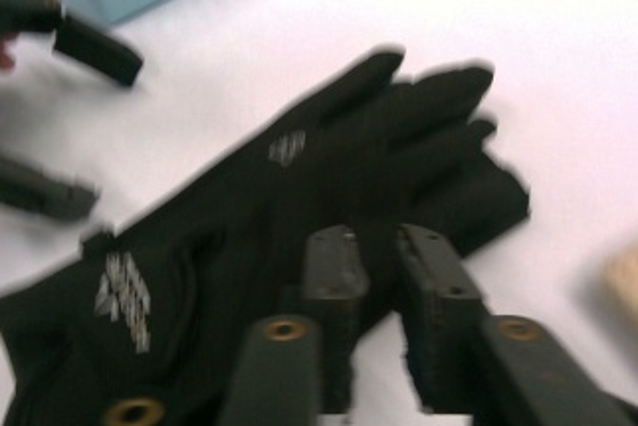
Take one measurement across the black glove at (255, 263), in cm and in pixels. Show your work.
Real size ~ 21.1 cm
Edges: (9, 420), (480, 121)
Apparent size = sqrt((480 - 9)**2 + (420 - 121)**2) = 558 px
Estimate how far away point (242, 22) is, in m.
0.27
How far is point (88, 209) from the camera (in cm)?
18.0
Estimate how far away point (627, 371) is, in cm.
14.6
